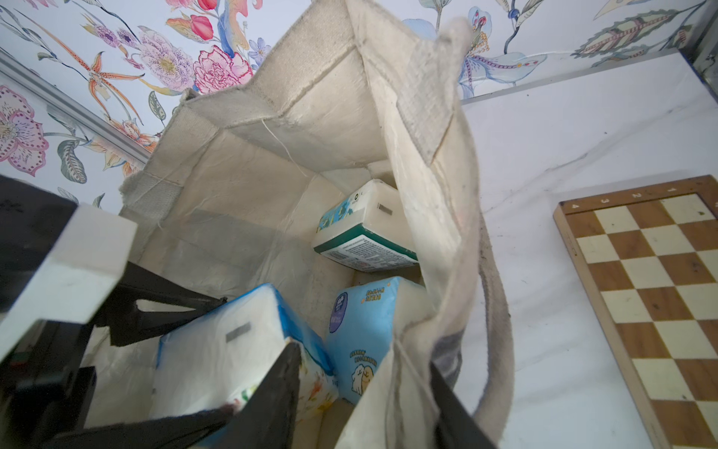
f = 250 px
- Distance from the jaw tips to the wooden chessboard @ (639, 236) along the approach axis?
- 14.7cm
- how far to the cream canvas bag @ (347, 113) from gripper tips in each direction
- Left by 0.4cm, up by 6.7cm, forward by 13.9cm
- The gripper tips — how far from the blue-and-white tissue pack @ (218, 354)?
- 11.9cm
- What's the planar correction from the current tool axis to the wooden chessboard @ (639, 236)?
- Right by 27.7cm, down by 3.7cm
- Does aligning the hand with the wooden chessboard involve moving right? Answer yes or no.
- Yes
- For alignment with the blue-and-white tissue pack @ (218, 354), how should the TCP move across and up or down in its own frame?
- Left by 8.9cm, down by 6.4cm
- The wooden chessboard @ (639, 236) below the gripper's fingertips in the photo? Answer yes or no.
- No
